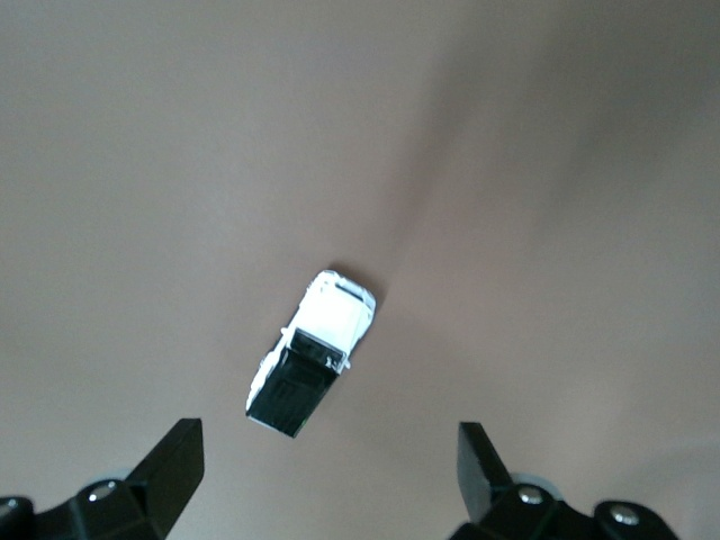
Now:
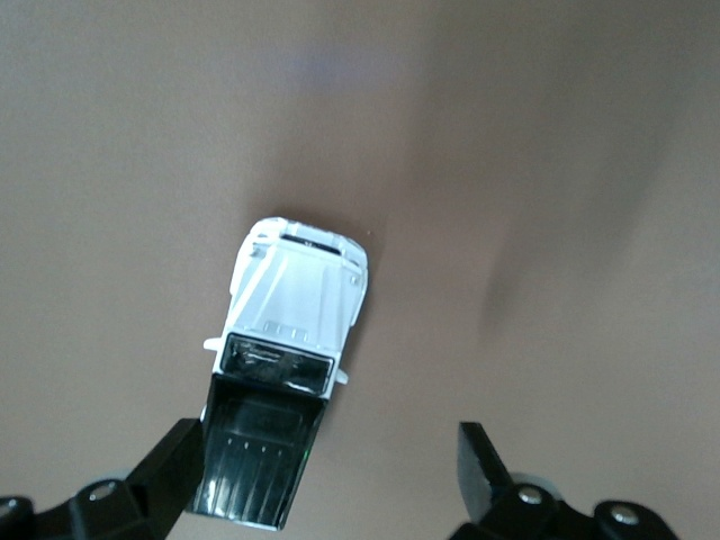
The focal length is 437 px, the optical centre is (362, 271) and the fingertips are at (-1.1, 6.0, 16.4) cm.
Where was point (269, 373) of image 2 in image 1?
[312, 353]
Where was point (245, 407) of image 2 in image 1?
[296, 368]
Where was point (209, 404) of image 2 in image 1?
[282, 361]
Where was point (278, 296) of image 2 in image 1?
[325, 315]
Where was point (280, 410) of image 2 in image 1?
[314, 373]
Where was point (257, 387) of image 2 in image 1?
[305, 358]
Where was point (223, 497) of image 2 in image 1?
[270, 412]
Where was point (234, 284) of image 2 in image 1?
[303, 303]
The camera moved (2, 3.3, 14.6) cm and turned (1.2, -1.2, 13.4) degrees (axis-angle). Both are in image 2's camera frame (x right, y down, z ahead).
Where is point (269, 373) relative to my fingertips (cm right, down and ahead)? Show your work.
Match in image 1: (312, 353)
Lens distortion: small
Without the rotation = (312, 353) rotated by (-1.2, 1.2, -13.4) degrees = (342, 371)
Disparity in x = 342 - 269 = 73 px
Pixels from centre = 342 - 362 = -20 px
Depth = (focal length · move right - pixels from centre · move ahead) / disparity = (437 · 2 - (-20) · 14.6) / 73 = (874 - (-292)) / 73 = 1166 / 73 = 16.0 cm
Right of the camera = (x - centre x) · depth / focal length = (269 - 362) · 16.0 / 437 = -3.4 cm
Down from the camera = (y - centre y) · depth / focal length = (373 - 271) · 16.0 / 437 = 3.7 cm
From the fingertips = (right, down, depth) - fingertips = (-3.4, 3.7, 16.0) - (-1.1, 6.0, 16.4) = (-2.3, -2.3, -0.4) cm
Would closing now pinch that exact spot? no
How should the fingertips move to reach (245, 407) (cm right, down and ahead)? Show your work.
Match in image 1: (296, 368)
Lens distortion: small
Without the rotation = (296, 368) rotated by (-1.2, 1.2, -13.4) degrees = (330, 389)
Disparity in x = 330 - 245 = 85 px
Pixels from centre = 330 - 362 = -32 px
Depth = (focal length · move right - pixels from centre · move ahead) / disparity = (437 · 2 - (-32) · 14.6) / 85 = (874 - (-467.2)) / 85 = 1341.2 / 85 = 15.8 cm
Right of the camera = (x - centre x) · depth / focal length = (245 - 362) · 15.8 / 437 = -4.2 cm
Down from the camera = (y - centre y) · depth / focal length = (407 - 271) · 15.8 / 437 = 4.9 cm
From the fingertips = (right, down, depth) - fingertips = (-4.2, 4.9, 15.8) - (-1.1, 6.0, 16.4) = (-3.1, -1.1, -0.6) cm
Would closing now pinch that exact spot? maybe
